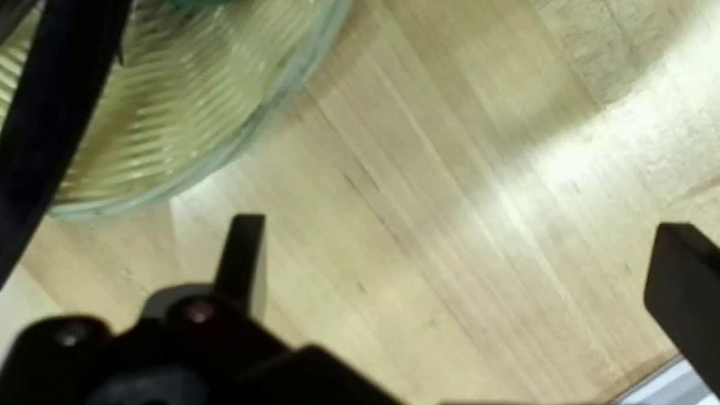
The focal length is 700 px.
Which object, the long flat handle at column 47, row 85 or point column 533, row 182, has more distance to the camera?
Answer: Point column 533, row 182
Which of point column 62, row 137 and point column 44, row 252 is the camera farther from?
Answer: Point column 44, row 252
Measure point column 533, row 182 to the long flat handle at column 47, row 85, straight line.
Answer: About 150 mm
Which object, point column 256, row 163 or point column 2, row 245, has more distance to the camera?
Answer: Point column 256, row 163
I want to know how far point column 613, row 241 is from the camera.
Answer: About 235 mm
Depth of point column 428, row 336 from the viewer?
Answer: About 259 mm
